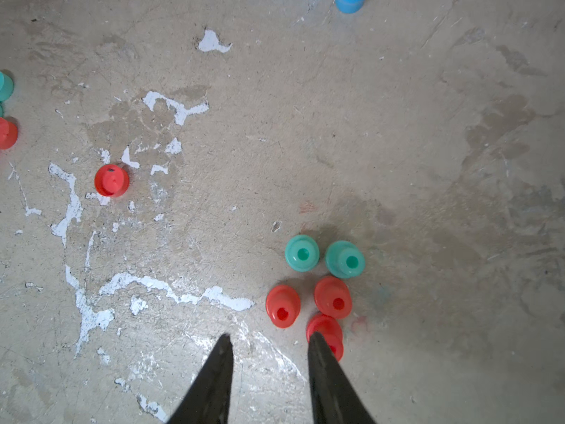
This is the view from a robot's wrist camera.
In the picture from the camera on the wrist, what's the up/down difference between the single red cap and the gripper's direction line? up: 0.017 m
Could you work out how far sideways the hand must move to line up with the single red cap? left: 0.139 m
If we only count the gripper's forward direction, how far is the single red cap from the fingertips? 0.135 m
